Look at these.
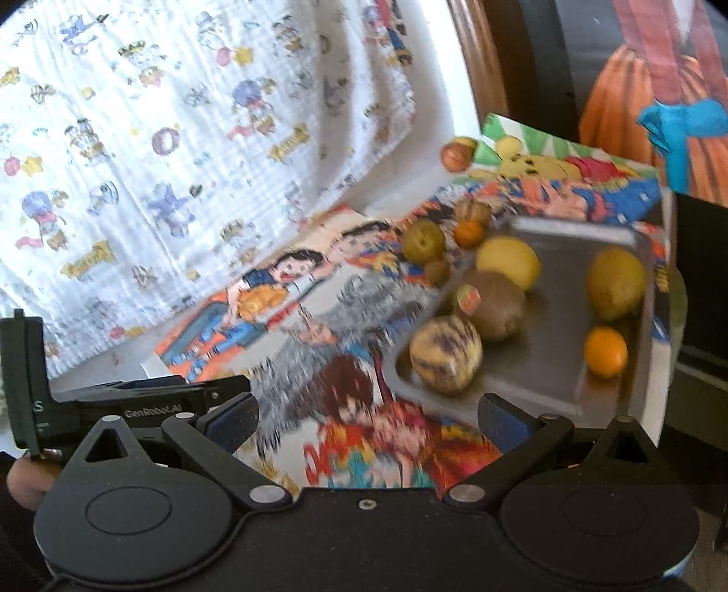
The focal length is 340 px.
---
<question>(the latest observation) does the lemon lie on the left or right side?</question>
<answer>right</answer>
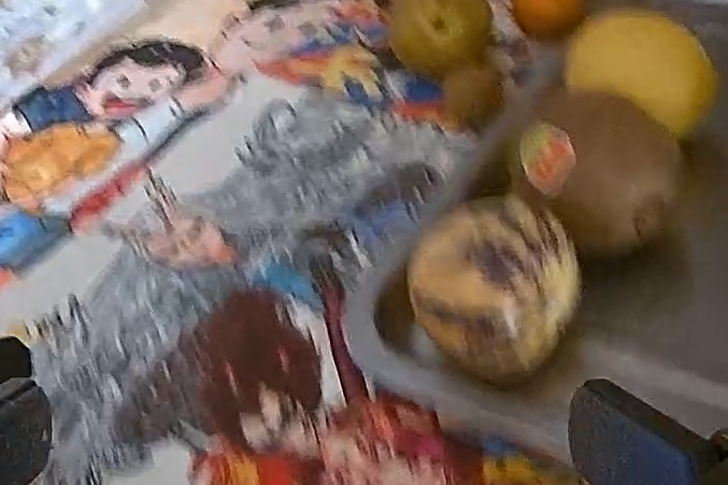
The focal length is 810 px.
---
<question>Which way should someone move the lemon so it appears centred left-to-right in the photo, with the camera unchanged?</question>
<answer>left</answer>
